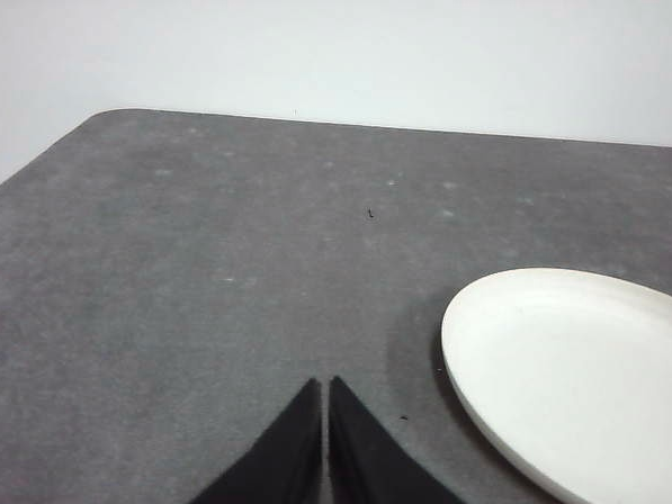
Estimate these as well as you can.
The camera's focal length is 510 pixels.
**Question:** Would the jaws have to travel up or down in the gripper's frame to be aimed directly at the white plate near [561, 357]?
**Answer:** Go down.

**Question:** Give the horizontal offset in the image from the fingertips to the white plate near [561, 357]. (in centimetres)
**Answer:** From here, 14.7 centimetres right.

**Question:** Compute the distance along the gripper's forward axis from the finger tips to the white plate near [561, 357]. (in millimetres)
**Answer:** 178 millimetres more.

